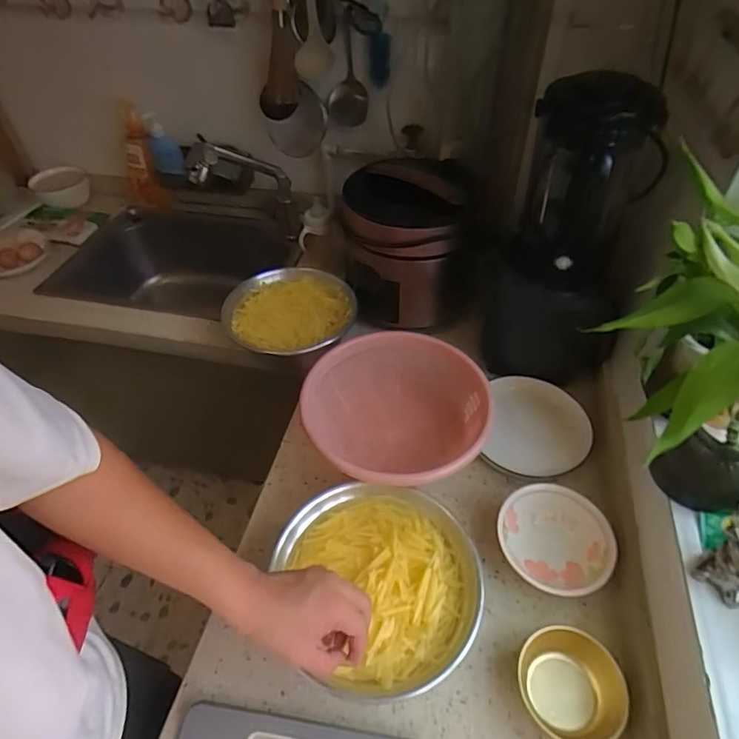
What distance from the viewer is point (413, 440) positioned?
0.83 m

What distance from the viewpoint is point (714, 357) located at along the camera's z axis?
35.1 centimetres

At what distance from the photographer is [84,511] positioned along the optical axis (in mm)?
411

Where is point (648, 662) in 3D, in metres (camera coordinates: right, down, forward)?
(0.319, 0.336, 0.561)

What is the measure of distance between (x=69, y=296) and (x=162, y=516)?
84.1cm

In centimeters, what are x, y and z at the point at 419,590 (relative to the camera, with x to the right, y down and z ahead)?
(6.0, 26.6, 59.0)

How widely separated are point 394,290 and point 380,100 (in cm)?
44.6

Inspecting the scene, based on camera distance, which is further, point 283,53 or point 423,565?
point 283,53

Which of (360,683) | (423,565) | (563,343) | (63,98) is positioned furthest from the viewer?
(63,98)

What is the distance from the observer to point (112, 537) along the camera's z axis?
426 mm

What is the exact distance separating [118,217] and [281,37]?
0.66 m

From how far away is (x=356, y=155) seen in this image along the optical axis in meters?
1.14

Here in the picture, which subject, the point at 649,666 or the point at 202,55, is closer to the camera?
the point at 649,666

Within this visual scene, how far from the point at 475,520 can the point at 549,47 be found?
2.574ft

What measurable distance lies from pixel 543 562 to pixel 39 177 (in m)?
1.49

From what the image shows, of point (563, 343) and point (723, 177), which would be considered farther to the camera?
point (563, 343)

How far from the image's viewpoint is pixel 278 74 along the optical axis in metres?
0.97

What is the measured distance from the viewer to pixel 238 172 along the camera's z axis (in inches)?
44.54

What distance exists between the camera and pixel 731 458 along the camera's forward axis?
1.685 ft

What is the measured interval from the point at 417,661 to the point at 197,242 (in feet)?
3.90

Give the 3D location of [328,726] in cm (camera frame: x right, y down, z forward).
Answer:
(-4.6, 39.7, 54.3)

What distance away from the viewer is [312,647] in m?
0.45

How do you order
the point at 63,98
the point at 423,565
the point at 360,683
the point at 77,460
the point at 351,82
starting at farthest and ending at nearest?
the point at 63,98 > the point at 351,82 > the point at 423,565 > the point at 360,683 > the point at 77,460
